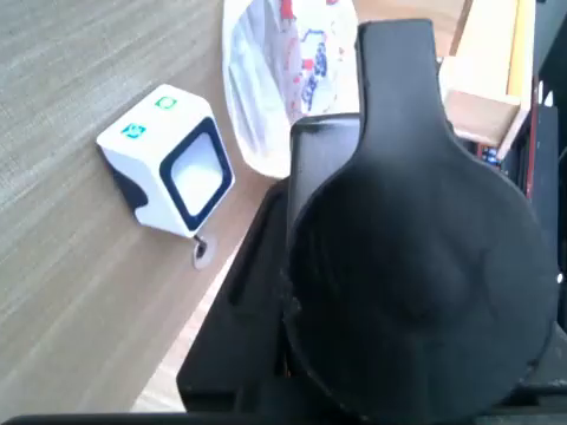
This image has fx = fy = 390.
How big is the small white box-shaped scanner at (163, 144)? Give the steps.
Real span ≈ 12.8 cm
Edges: (140, 101), (204, 221)
Span in the image = √((204 - 140)² + (221 - 101)²) = 136 px
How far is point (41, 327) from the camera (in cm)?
32.9
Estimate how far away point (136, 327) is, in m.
0.460
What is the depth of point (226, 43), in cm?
44.2
